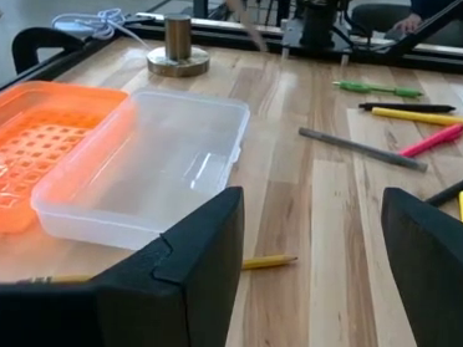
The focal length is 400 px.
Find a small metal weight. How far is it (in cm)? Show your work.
Location: (178, 60)
Edge pixels: (178, 15), (178, 76)
Apparent span = 76 - 15 = 61 px
True span: about 8.8 cm
Distance from the camera = focal length * true span / apparent span = 400 * 8.8 / 61 = 57.7 cm
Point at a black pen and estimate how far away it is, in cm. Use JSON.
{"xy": [400, 106], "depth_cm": 56.9}
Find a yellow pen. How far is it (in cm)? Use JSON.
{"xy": [422, 117], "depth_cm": 54.2}
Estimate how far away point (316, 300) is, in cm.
27.8
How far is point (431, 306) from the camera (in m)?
0.079
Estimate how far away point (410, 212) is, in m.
0.088
